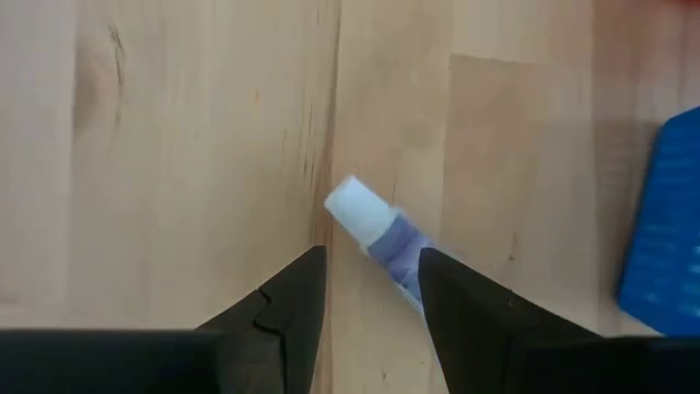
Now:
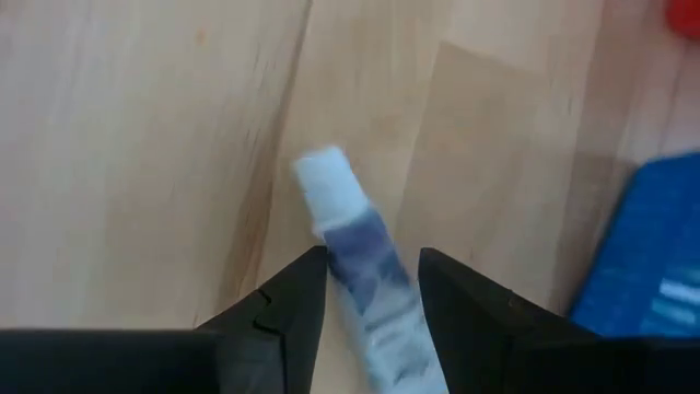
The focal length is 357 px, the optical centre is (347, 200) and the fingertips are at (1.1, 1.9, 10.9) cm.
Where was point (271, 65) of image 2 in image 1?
[315, 102]
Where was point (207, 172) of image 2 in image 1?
[278, 198]
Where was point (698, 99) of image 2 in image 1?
out of view
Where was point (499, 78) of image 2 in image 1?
[507, 75]
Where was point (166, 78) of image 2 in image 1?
[236, 132]
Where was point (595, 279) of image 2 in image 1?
[641, 238]
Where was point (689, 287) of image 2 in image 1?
out of view
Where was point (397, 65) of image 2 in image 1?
[416, 81]
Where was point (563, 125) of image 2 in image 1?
[576, 103]
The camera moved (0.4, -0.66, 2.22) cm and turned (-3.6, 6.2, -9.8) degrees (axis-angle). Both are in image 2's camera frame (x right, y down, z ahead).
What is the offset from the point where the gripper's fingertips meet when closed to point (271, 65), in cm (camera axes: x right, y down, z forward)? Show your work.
In image 1: (315, 102)
Lens distortion: small
With the camera's turn undone = (315, 102) rotated by (3.6, -6.2, 9.8) degrees = (294, 68)
Shift in x = 294 - 271 = 23 px
Pixels from centre = 294 - 347 = -53 px
Depth = (focal length * move right - pixels from centre * move ahead) / shift = (357 * 0.4 - (-53) * 2.22) / 23 = (142.8 - (-117.66)) / 23 = 260.46 / 23 = 11.3 cm
Right of the camera = (x - centre x) * depth / focal length = (271 - 347) * 11.3 / 357 = -2.4 cm
Down from the camera = (y - centre y) * depth / focal length = (65 - 200) * 11.3 / 357 = -4.3 cm
From the fingertips = (right, down, depth) - fingertips = (-2.4, -4.3, 11.3) - (1.1, 1.9, 10.9) = (-3.5, -6.2, 0.4) cm
Would the fingertips close on that exact spot? no
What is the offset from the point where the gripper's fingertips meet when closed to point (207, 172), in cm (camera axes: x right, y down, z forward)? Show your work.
In image 1: (278, 198)
Lens distortion: small
With the camera's turn undone = (278, 198) rotated by (3.6, -6.2, 9.8) degrees = (240, 160)
Shift in x = 240 - 207 = 33 px
Pixels from centre = 240 - 347 = -107 px
Depth = (focal length * move right - pixels from centre * move ahead) / shift = (357 * 0.4 - (-107) * 2.22) / 33 = (142.8 - (-237.54)) / 33 = 380.34 / 33 = 11.5 cm
Right of the camera = (x - centre x) * depth / focal length = (207 - 347) * 11.5 / 357 = -4.5 cm
Down from the camera = (y - centre y) * depth / focal length = (172 - 200) * 11.5 / 357 = -0.9 cm
From the fingertips = (right, down, depth) - fingertips = (-4.5, -0.9, 11.5) - (1.1, 1.9, 10.9) = (-5.6, -2.8, 0.6) cm
Would the fingertips close on that exact spot? no
